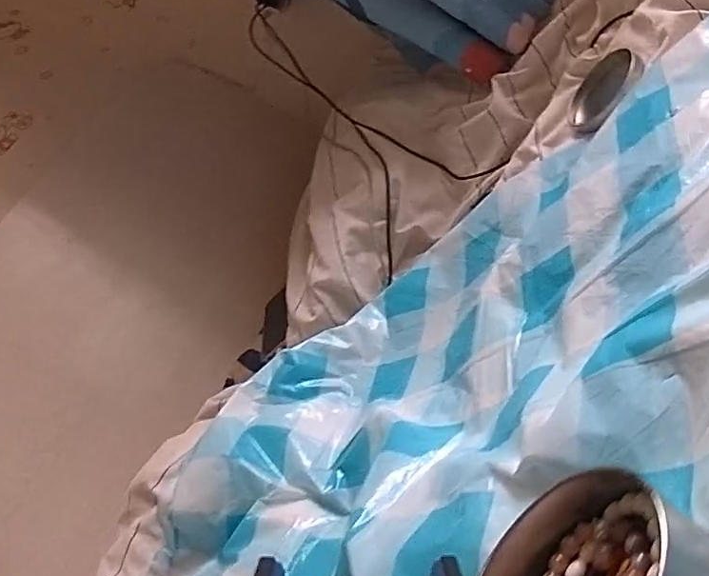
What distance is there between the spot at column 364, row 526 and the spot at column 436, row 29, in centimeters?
64.9 cm

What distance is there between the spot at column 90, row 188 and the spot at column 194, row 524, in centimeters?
73.9 cm

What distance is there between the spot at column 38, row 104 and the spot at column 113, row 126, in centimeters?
18.9 cm

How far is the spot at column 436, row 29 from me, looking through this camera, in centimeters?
74.1 cm

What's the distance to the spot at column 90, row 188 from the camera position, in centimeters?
102.7 cm

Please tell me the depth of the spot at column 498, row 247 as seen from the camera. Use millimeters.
549 mm

